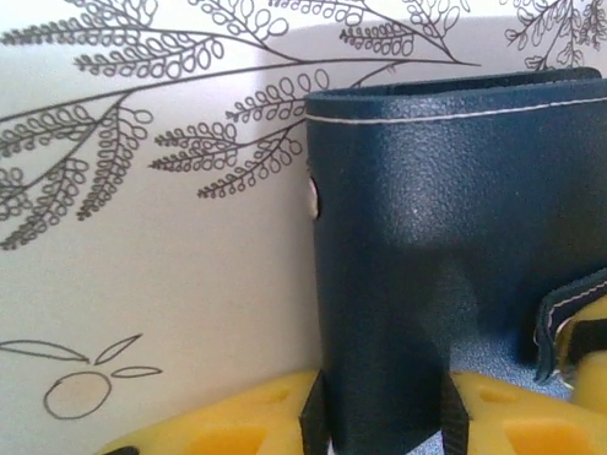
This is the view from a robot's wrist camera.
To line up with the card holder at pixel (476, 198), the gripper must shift right.
